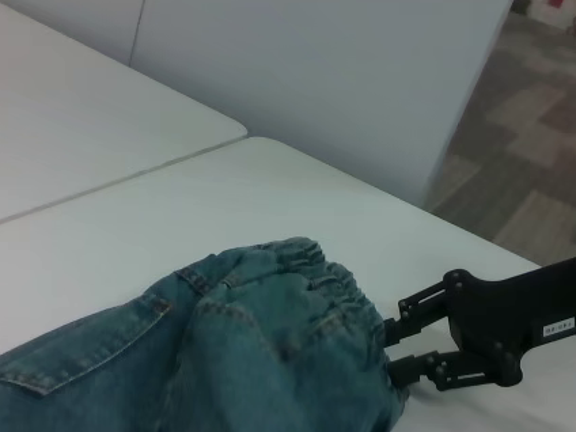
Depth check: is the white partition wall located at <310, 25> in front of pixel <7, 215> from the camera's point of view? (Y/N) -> N.
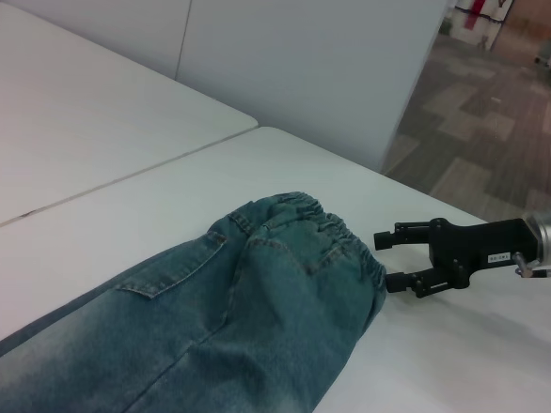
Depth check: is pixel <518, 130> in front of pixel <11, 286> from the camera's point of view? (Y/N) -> N.
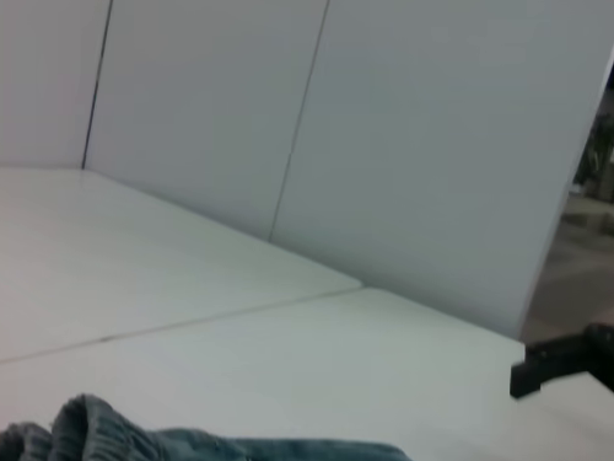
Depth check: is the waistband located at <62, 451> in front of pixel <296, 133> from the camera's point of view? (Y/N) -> Y.
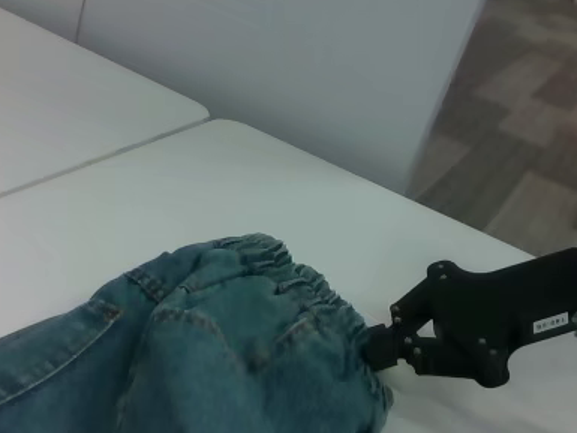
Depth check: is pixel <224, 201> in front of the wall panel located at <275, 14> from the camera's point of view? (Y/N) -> Y.
